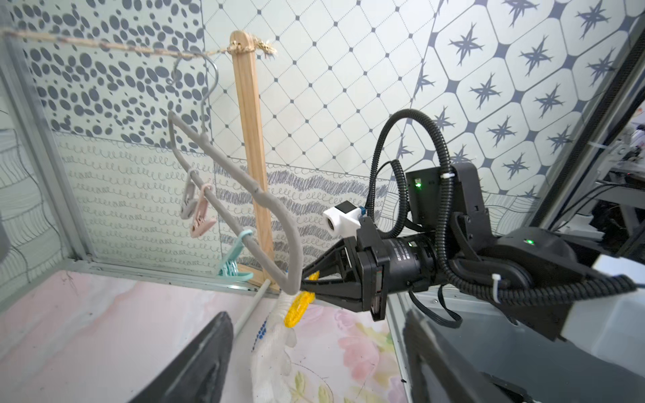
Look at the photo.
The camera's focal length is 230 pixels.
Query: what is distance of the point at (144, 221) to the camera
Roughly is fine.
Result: ~52 centimeters
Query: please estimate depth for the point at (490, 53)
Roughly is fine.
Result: ~35 centimeters
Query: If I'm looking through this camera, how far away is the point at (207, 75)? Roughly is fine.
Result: ~38 centimeters
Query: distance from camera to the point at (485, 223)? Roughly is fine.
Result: ~22 centimeters
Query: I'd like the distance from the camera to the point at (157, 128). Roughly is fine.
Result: ~43 centimeters
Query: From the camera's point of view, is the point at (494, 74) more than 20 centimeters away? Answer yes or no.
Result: Yes
